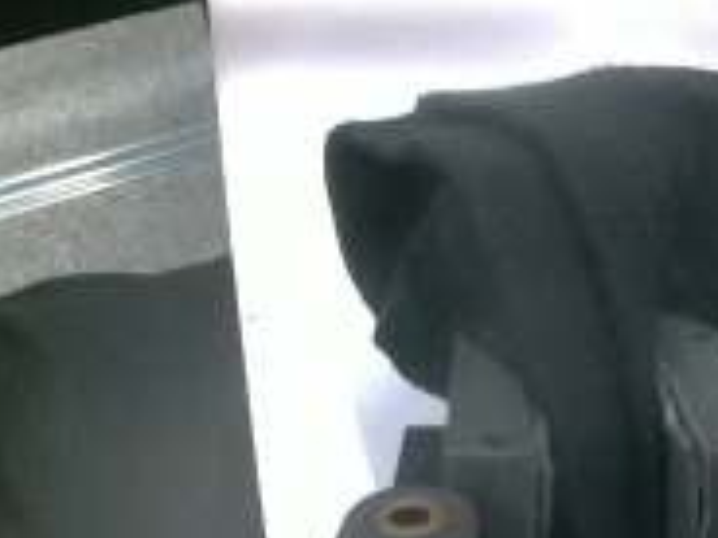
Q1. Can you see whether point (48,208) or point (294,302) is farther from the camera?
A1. point (48,208)

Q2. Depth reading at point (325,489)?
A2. roughly 14.5 centimetres

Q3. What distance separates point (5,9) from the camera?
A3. roughly 141.3 centimetres

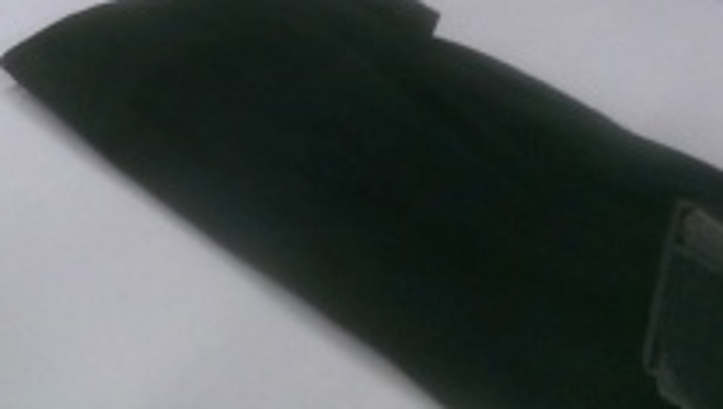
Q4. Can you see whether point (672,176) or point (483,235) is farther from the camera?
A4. point (672,176)

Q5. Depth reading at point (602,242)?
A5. roughly 29.6 centimetres

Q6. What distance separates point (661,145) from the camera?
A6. roughly 35.1 centimetres

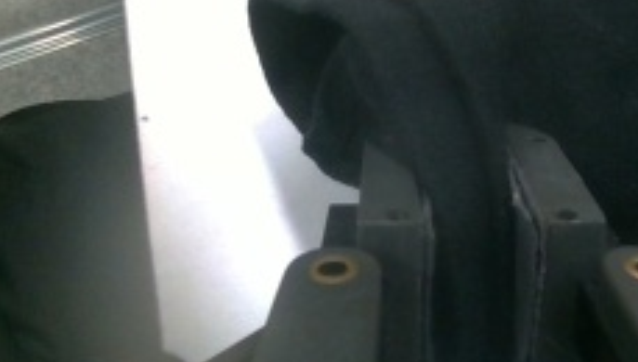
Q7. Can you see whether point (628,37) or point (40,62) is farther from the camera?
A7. point (40,62)

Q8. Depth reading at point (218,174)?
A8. roughly 16.1 centimetres

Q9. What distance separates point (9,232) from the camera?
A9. roughly 34.1 centimetres

